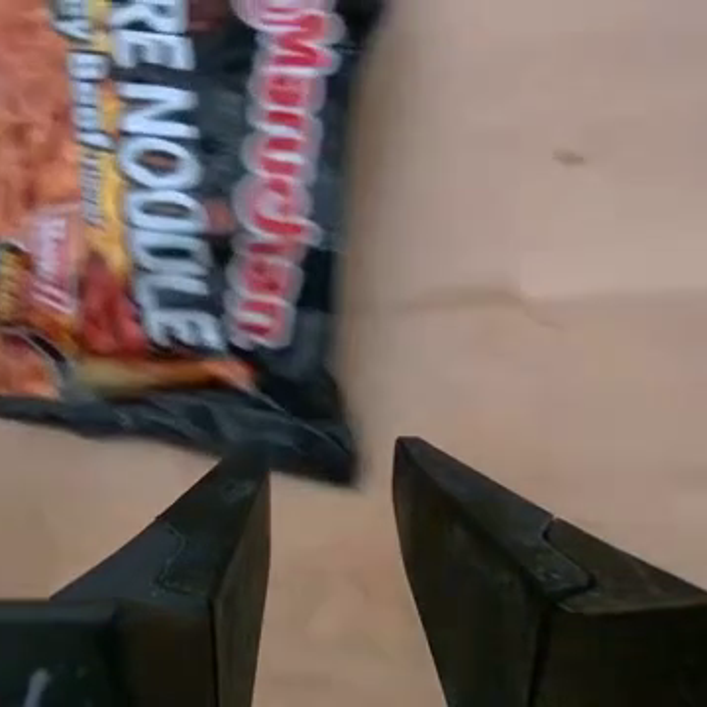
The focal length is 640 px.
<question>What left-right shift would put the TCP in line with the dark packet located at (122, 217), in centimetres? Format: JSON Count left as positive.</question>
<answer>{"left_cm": 4.6}</answer>
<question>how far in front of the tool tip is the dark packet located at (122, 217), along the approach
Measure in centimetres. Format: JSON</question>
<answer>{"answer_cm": 5.4}</answer>
